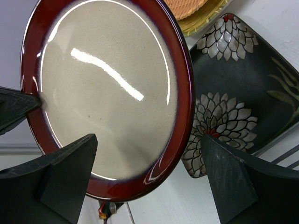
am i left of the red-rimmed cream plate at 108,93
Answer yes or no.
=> no
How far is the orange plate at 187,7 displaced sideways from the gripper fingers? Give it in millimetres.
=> Close to 67 millimetres to the right.
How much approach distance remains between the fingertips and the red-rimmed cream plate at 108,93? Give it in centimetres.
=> 4.2 centimetres.
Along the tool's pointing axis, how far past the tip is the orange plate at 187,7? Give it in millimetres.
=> 268 millimetres in the pointing direction.
